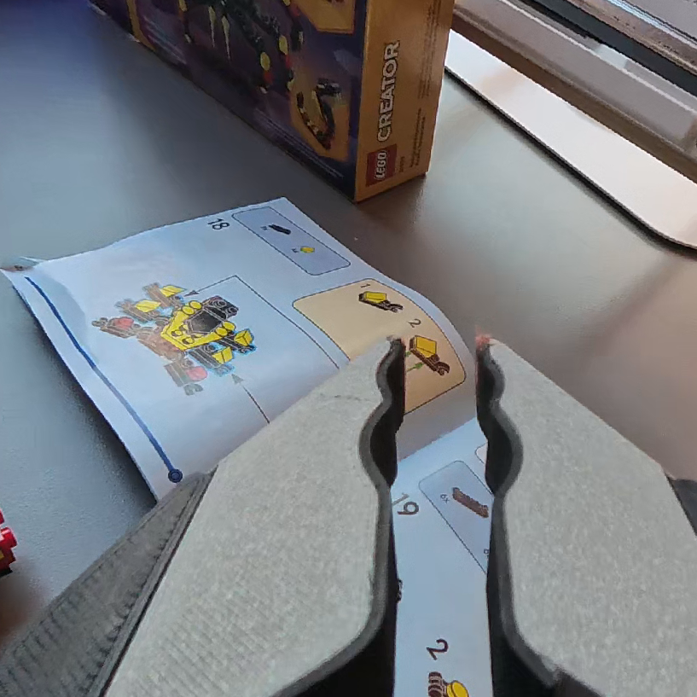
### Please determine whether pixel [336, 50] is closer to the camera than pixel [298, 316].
no

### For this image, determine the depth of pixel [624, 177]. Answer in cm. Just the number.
31.4

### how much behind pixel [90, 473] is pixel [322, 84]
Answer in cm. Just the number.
7.0

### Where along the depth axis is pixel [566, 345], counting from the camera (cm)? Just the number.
24.4

